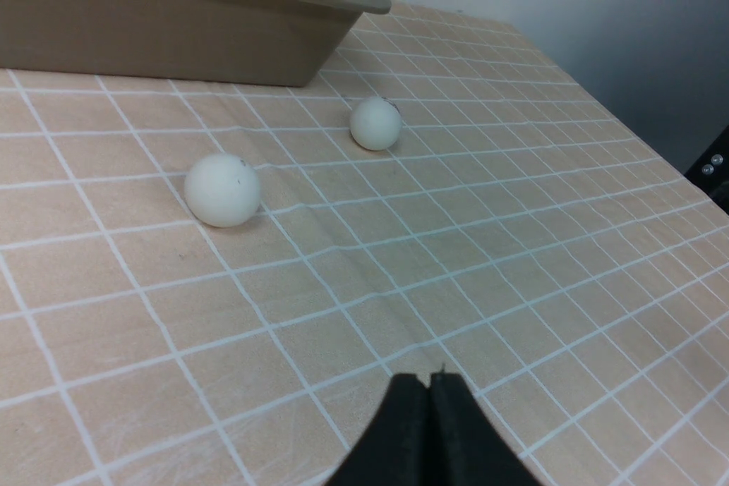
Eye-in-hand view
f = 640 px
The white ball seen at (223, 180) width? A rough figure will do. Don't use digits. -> four centimetres
